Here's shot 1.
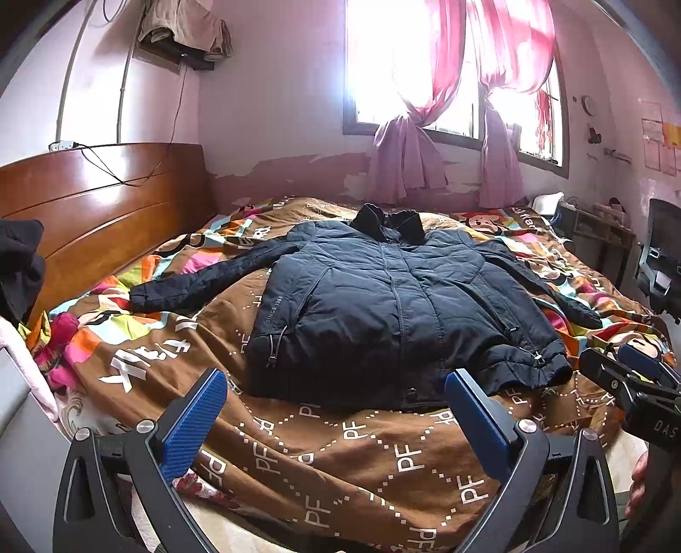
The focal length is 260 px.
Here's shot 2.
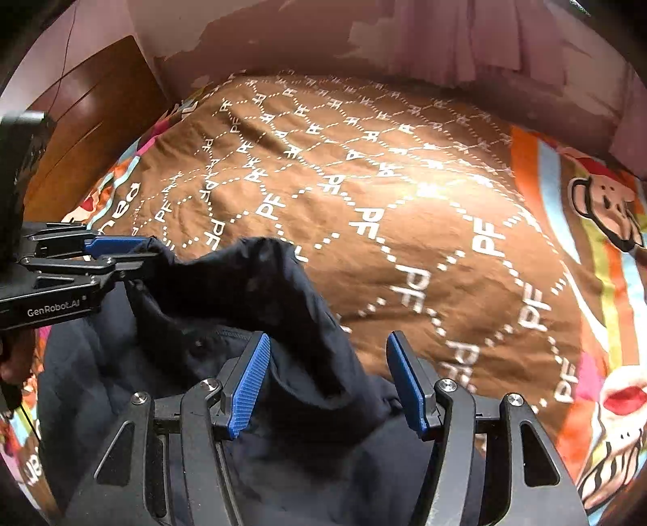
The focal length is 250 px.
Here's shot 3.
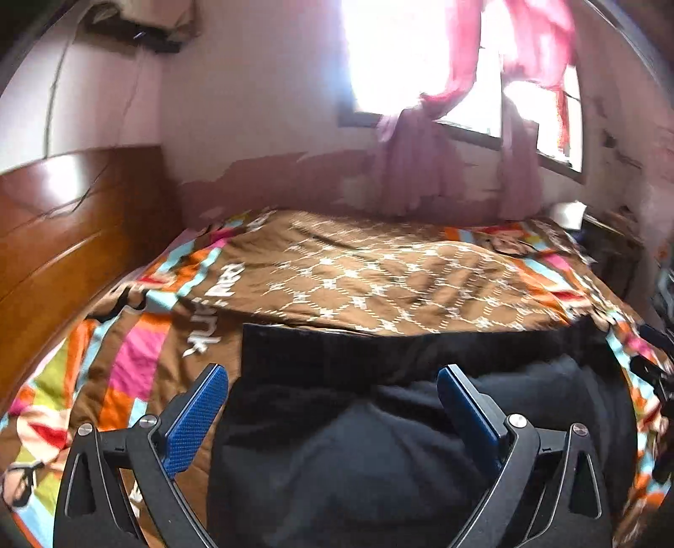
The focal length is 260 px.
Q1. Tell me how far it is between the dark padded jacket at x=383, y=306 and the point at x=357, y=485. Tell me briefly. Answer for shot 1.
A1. 24.3cm or so.

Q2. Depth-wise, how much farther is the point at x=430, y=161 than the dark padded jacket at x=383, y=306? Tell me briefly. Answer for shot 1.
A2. Close to 95.6cm.

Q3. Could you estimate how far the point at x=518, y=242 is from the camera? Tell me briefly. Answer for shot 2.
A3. The camera is 17.4cm from the point at x=518, y=242.

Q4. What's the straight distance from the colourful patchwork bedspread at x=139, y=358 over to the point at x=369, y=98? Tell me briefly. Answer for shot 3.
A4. The distance is about 132.7cm.

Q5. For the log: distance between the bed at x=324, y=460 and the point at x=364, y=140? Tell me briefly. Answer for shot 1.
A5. Somewhere around 156.6cm.

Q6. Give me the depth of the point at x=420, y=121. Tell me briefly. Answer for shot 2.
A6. Around 40.4cm.

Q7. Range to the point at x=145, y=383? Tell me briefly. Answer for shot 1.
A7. 24.6cm or so.

